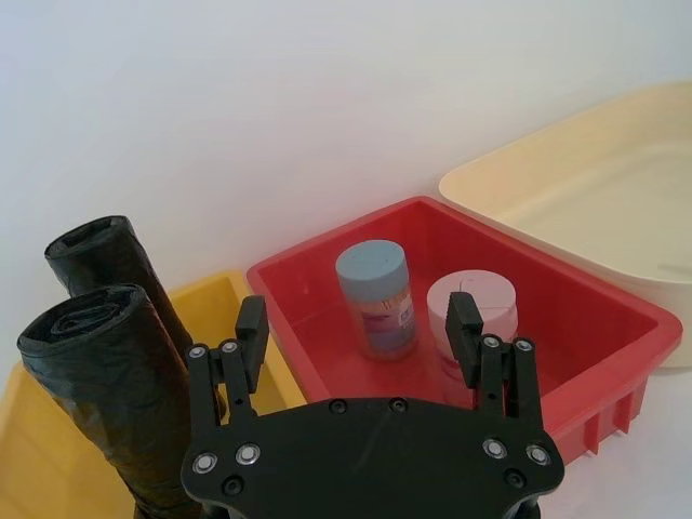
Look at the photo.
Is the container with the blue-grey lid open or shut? It is shut, with its lid on.
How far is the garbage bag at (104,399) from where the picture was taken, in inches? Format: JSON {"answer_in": 6.4}
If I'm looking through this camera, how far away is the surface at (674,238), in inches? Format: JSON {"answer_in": 15.3}
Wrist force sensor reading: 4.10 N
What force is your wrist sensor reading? My wrist force sensor reads 4.10 N.
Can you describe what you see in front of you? I see a red tray holding two small lidded containers, with a yellow bin holding two black rolls to the left, an empty cream tray to the right, and my black gripper in the foreground.
